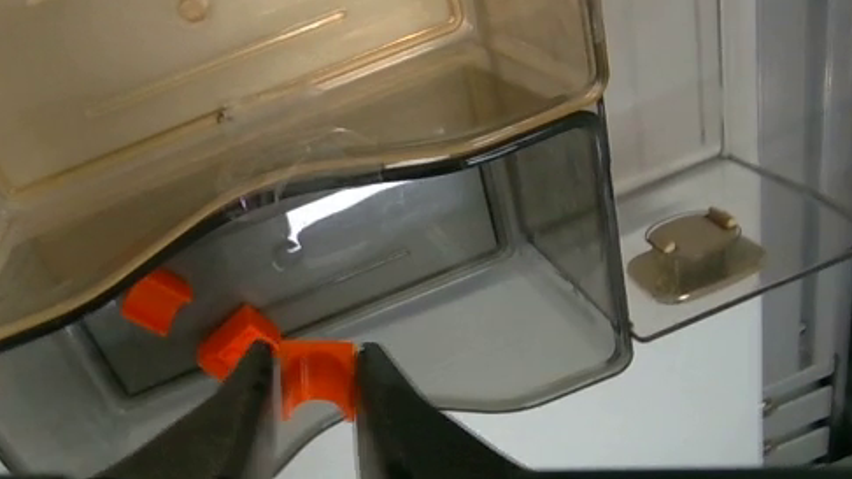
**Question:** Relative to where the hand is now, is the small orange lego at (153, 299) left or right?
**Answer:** Left.

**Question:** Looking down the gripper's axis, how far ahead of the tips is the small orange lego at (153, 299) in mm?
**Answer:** 51 mm.

